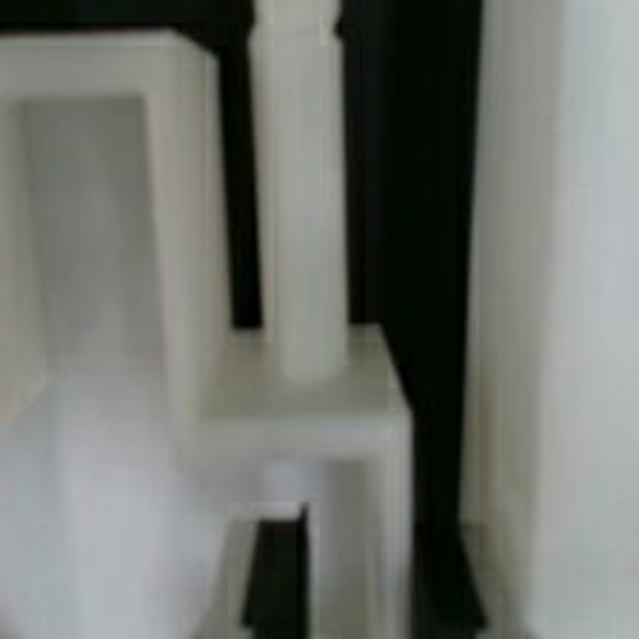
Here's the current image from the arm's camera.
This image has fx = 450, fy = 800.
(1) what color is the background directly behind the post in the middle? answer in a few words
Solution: black or very dark
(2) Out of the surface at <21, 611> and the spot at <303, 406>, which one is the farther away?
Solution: the surface at <21, 611>
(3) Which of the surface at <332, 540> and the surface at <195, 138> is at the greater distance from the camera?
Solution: the surface at <332, 540>
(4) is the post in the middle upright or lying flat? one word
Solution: upright
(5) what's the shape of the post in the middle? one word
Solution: cylindrical
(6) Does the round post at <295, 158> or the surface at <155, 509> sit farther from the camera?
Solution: the surface at <155, 509>
